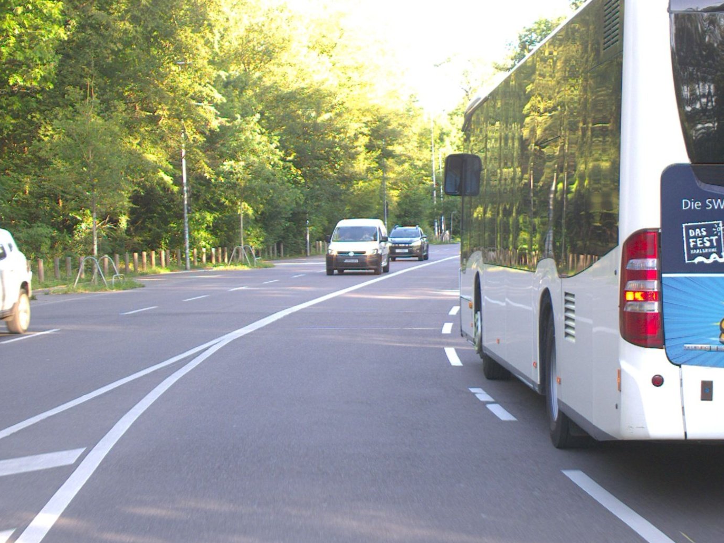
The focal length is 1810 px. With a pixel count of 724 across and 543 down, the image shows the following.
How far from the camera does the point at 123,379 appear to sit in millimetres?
18804

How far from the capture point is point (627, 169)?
9.62m

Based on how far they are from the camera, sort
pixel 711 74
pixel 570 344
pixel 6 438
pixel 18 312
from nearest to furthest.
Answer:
pixel 711 74 < pixel 570 344 < pixel 6 438 < pixel 18 312

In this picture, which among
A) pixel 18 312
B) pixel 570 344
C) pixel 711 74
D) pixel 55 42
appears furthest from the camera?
pixel 55 42

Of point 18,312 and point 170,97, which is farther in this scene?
point 170,97

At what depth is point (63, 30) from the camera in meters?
59.3

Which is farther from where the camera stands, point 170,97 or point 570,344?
point 170,97

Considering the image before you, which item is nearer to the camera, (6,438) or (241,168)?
(6,438)

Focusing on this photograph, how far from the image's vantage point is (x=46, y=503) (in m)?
10.3

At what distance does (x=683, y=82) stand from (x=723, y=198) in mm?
558

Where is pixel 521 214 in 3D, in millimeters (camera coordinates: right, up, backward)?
(1351, 481, -15293)

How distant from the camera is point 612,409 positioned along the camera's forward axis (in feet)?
32.7

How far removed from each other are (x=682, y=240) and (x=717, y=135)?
1.63ft

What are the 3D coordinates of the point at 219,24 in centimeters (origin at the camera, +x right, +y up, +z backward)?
(-500, 859, -6318)

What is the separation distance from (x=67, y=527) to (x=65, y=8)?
50446 millimetres

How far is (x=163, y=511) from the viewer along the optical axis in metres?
9.99

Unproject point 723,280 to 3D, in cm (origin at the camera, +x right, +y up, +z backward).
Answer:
(164, -4, -821)

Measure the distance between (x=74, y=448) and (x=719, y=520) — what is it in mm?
5281

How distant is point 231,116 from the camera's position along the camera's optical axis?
69.3 meters

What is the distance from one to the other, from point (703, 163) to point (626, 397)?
1704 millimetres

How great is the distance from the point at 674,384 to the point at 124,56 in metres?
55.5

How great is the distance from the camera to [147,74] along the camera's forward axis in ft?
208

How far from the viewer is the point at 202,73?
222ft
